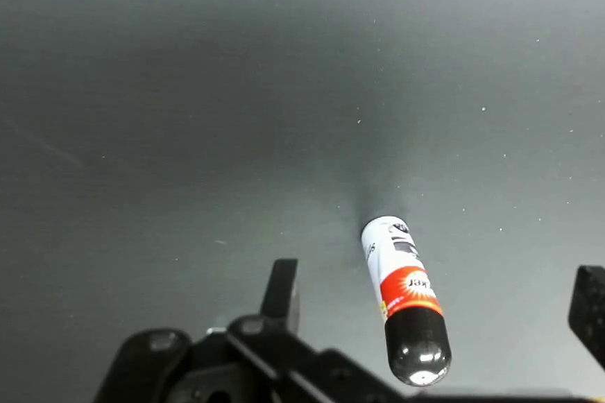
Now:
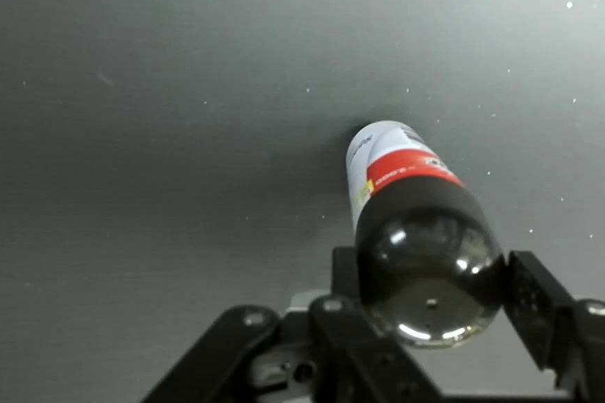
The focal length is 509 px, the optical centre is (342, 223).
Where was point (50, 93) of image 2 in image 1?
[192, 258]
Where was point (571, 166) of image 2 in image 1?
[514, 188]
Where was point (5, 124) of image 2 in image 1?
[173, 281]
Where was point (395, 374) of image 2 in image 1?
on the gripper
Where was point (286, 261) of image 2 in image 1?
[356, 292]
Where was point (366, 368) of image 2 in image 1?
on the gripper
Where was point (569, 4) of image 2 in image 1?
[483, 108]
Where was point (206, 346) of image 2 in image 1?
on the gripper
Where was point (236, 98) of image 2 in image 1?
[298, 224]
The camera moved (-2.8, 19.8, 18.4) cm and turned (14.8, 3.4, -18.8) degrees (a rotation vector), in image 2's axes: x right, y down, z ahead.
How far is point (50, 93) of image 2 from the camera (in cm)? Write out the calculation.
Same point in image 1: (192, 258)
Lens distortion: small
With the camera's turn undone = (192, 258) rotated by (-14.8, -3.4, 18.8) degrees = (126, 335)
Shift in y = 335 - 93 = 242 px
Pixels from centre = 335 - 223 = 112 px
Depth = (focal length * move down - pixels from centre * move ahead) / shift = (509 * 19.8 - 112 * 18.4) / 242 = (10078.2 - 2060.8) / 242 = 8017.4 / 242 = 33.1 cm
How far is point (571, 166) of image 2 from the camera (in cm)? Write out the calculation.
Same point in image 1: (514, 188)
Lens distortion: small
With the camera's turn undone = (514, 188) rotated by (-14.8, -3.4, 18.8) degrees = (466, 372)
Shift in y = 372 - 166 = 206 px
Pixels from centre = 372 - 223 = 149 px
Depth = (focal length * move down - pixels from centre * move ahead) / shift = (509 * 19.8 - 149 * 18.4) / 206 = (10078.2 - 2741.6) / 206 = 7336.6 / 206 = 35.6 cm
